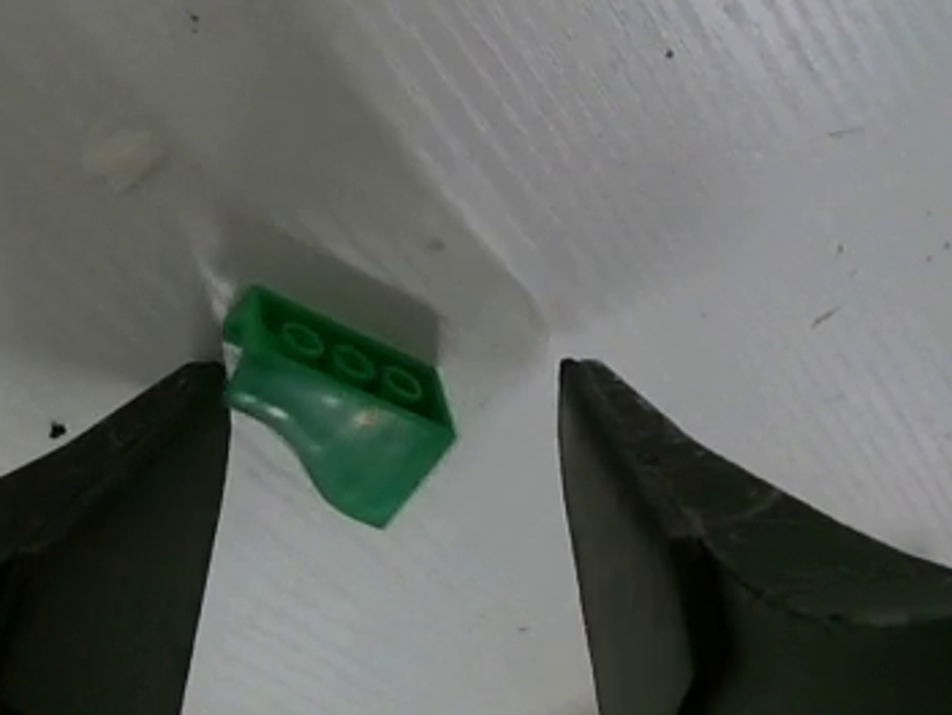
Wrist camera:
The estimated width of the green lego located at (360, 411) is 2cm.
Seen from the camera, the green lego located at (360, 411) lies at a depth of 14cm.
